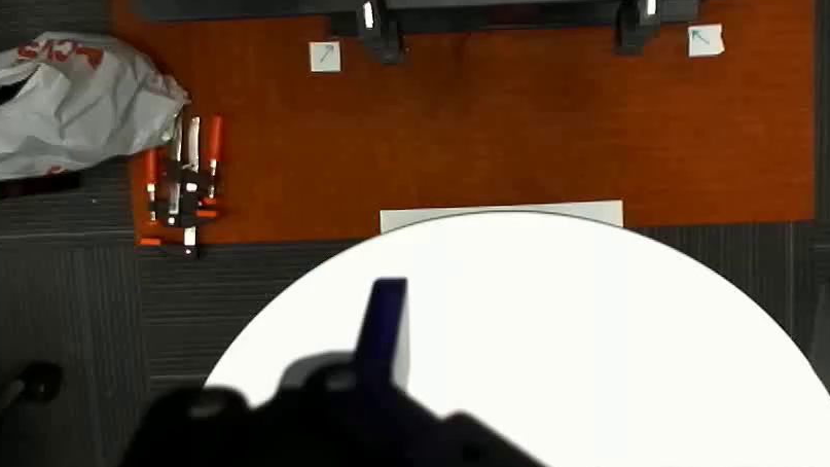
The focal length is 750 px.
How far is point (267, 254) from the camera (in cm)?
137.6
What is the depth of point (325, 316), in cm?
62.9
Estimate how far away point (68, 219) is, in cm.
138.5
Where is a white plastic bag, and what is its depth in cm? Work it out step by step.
Location: (51, 111)
Endpoints: (24, 44), (57, 173)
Size in the image = sqrt((57 - 24)^2 + (173 - 44)^2) = 133 px
Real size ≈ 21.4 cm
Depth = focal length * real size / size in the image = 750 * 21.4 / 133 = 120.7 cm
